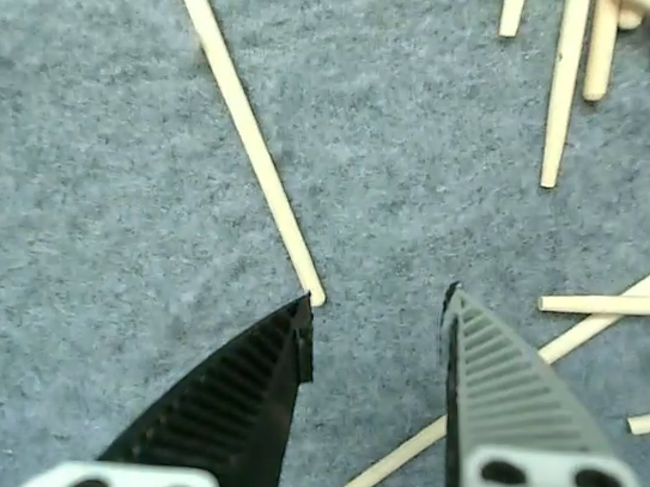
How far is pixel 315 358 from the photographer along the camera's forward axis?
0.18 meters

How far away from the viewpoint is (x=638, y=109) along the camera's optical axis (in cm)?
14.1

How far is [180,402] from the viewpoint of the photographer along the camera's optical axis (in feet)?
0.32

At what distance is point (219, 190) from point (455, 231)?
70mm

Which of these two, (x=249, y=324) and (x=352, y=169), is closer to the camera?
(x=352, y=169)

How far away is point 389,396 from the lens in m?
0.18

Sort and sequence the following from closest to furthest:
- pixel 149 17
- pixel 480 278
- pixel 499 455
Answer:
pixel 499 455
pixel 149 17
pixel 480 278

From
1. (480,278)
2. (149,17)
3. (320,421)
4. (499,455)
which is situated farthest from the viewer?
(320,421)

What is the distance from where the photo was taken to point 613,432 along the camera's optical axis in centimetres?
18.7

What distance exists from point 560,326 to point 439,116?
0.08 m

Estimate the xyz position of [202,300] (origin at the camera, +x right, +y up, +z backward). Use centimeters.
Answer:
(-3.8, -1.8, -17.3)

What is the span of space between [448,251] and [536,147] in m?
0.04

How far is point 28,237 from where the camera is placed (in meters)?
0.17

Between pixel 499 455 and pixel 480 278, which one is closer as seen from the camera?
pixel 499 455

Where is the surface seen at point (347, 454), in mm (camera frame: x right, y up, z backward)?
(8, -75, -195)

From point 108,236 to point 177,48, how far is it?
6.0 cm

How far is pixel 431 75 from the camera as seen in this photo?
14.0 cm

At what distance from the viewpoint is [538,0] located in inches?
5.17

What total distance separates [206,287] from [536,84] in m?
0.11

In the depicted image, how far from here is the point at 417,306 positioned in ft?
0.56

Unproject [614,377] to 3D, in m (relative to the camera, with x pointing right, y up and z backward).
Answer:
(0.096, -0.044, -0.177)

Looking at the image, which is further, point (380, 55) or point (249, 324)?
point (249, 324)

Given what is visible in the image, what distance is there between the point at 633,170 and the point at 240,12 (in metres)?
0.12
